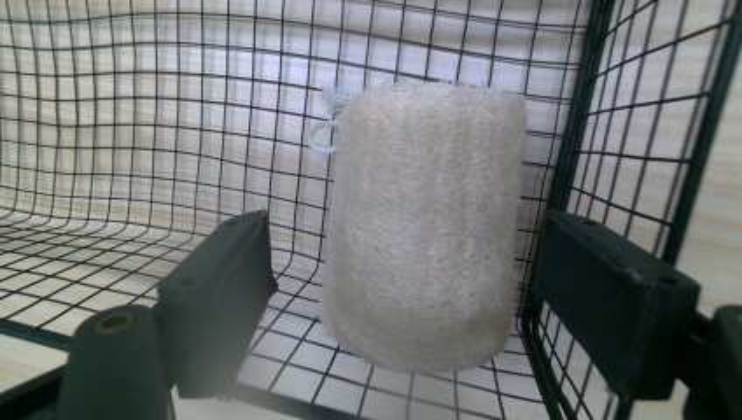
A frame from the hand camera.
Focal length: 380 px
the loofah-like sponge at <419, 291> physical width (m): 0.054
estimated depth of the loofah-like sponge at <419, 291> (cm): 10.2
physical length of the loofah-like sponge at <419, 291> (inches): 3.0
